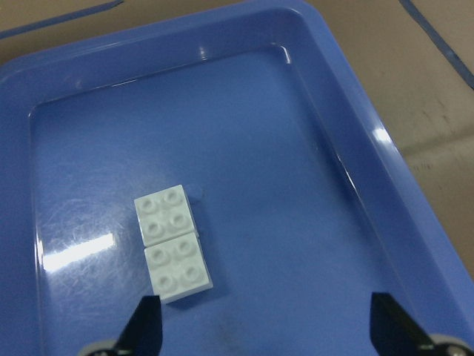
forward reach from the jaw tips to the tray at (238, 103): 12 cm.
the tray L/R of the gripper: Left.
the tray height off gripper centerline, wrist view: Up by 11 cm.
